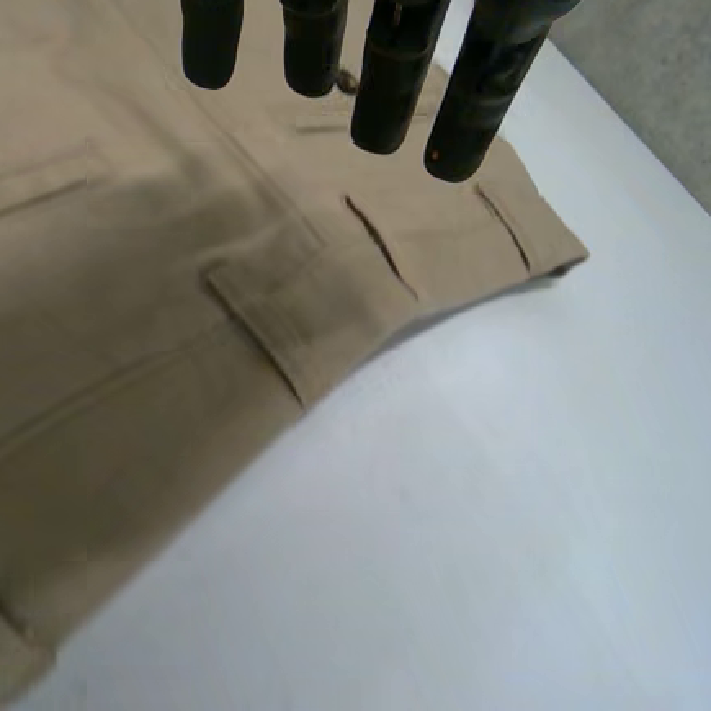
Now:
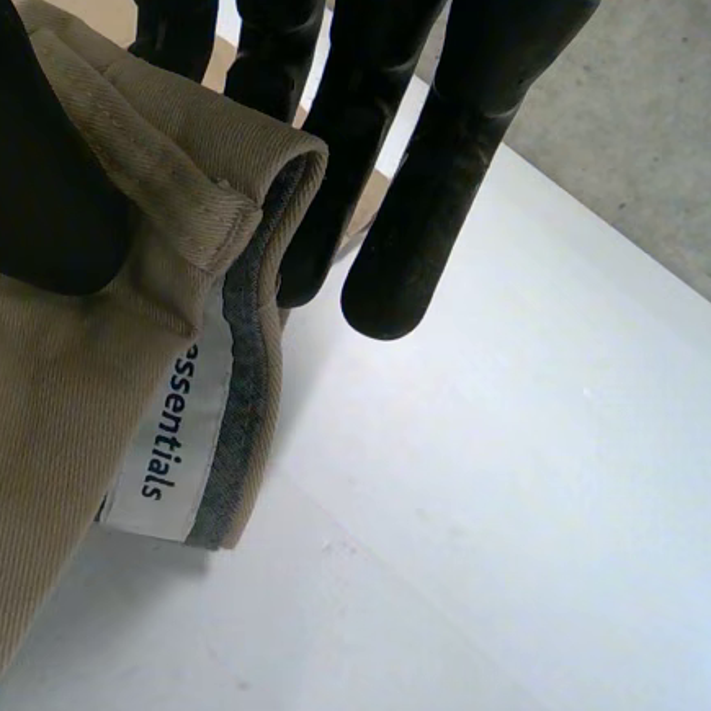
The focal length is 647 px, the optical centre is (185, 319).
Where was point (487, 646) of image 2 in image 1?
[562, 561]
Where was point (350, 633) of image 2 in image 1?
[471, 506]
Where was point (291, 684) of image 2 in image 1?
[429, 510]
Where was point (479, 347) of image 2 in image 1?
[630, 392]
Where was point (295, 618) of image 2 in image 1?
[439, 481]
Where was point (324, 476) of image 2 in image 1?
[478, 420]
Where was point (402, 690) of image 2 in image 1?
[496, 549]
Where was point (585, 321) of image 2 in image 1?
out of view
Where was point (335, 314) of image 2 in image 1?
[515, 328]
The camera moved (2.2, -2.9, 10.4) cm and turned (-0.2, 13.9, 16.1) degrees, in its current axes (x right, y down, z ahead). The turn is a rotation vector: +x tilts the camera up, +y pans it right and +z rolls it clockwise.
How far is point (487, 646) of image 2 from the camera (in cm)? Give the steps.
Match in image 1: (562, 561)
Lens distortion: small
Corrected for the turn = (562, 561) rotated by (0.2, -13.9, -16.1) degrees = (420, 451)
Parallax in y = 451 - 646 = -195 px
Pixels from centre = 451 - 319 = 132 px
Depth = (focal length * move down - pixels from centre * move ahead) / parallax = (647 * (-2.9) - 132 * 10.4) / (-195) = (-1876.3 - 1372.8) / (-195) = -3249.1 / (-195) = 16.7 cm
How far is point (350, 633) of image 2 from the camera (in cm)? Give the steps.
Match in image 1: (471, 506)
Lens distortion: small
Corrected for the turn = (471, 506) rotated by (0.2, -13.9, -16.1) degrees = (336, 430)
Parallax in y = 430 - 633 = -203 px
Pixels from centre = 430 - 319 = 111 px
Depth = (focal length * move down - pixels from centre * move ahead) / parallax = (647 * (-2.9) - 111 * 10.4) / (-203) = (-1876.3 - 1154.4) / (-203) = -3030.7 / (-203) = 14.9 cm
